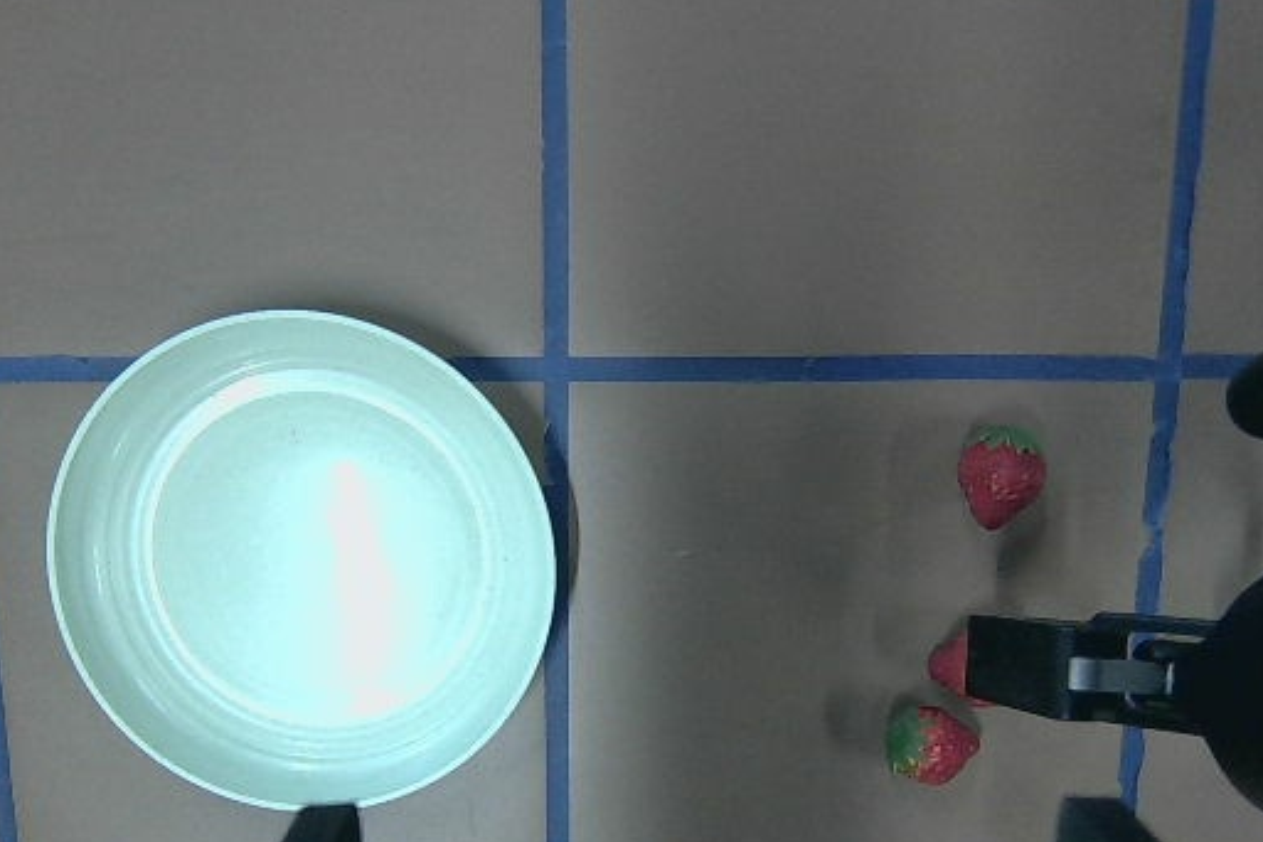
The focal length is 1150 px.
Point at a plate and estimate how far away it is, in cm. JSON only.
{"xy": [299, 537], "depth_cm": 46.3}
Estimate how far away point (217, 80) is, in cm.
43.5
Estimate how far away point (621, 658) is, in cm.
47.5
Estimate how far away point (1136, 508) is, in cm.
45.9
